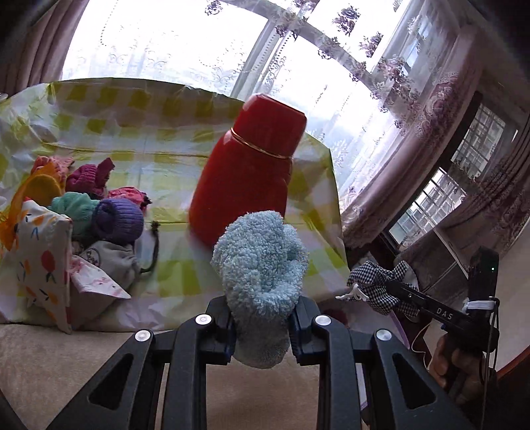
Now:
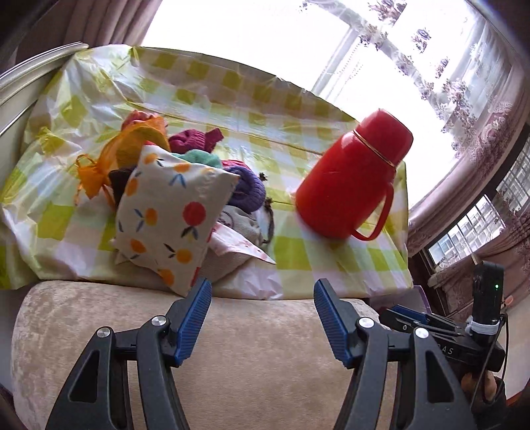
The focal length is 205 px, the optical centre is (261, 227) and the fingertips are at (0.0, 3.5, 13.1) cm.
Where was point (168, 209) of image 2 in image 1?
[33, 259]
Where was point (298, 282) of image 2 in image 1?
[184, 308]
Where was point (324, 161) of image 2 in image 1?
[206, 170]
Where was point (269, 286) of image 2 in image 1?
[150, 316]
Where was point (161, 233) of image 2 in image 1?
[34, 280]
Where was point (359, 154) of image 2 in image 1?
[238, 154]
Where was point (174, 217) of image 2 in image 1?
[38, 265]
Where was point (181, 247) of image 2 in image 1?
[49, 291]
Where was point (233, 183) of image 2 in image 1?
[68, 229]
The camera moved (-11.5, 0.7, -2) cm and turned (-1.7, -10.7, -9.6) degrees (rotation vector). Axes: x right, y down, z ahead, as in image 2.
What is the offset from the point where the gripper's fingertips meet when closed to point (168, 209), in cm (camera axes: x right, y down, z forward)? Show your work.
Same point in image 1: (33, 259)
Lens distortion: too large to triangulate
Depth by eye ≈ 15.1 cm
Right of the camera ≈ -7.4 cm
Down from the camera ≈ -1.5 cm
Offset = (right, down, depth) - fingertips = (-7.4, -1.5, 15.1) - (0.0, 3.5, 13.1) = (-7.4, -5.0, 2.0) cm
Would closing now pinch that exact spot? no
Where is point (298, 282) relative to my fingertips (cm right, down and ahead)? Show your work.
Same point in image 1: (184, 308)
Lens distortion: too large to triangulate
Depth by eye ≈ 26.2 cm
Right of the camera ≈ 5.0 cm
Down from the camera ≈ 7.3 cm
Offset = (right, down, depth) - fingertips = (5.0, 7.3, 26.2) - (0.0, 3.5, 13.1) = (5.0, 3.8, 13.1) cm
Would closing now pinch that exact spot? no
